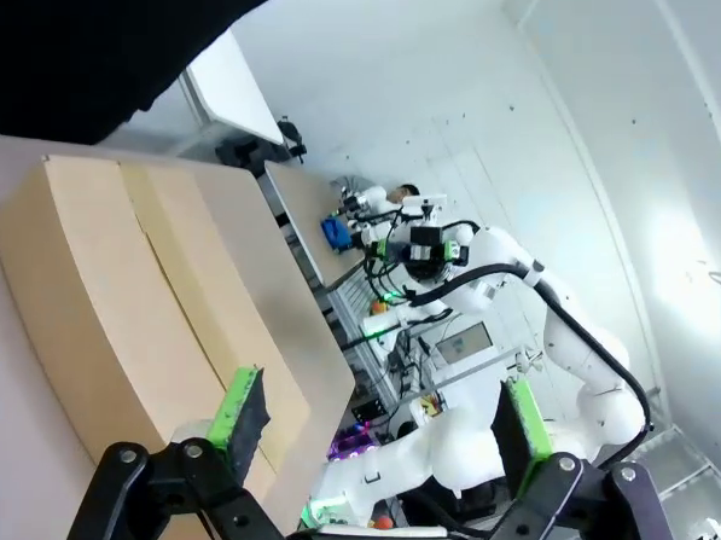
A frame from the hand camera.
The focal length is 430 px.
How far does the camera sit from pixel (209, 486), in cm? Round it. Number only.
9
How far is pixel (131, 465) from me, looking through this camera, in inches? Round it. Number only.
3
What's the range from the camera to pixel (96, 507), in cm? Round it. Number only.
8
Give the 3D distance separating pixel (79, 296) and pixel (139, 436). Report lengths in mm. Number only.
128
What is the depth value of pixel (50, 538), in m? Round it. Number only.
0.23
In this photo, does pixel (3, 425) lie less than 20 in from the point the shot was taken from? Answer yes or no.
Yes.
